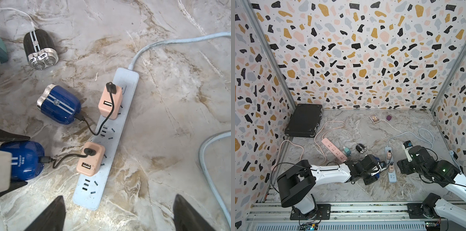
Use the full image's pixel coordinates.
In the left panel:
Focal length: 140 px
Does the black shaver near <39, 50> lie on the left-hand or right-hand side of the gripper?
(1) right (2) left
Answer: (2)
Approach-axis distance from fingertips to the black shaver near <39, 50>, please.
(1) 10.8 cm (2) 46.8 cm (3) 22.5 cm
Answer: (3)
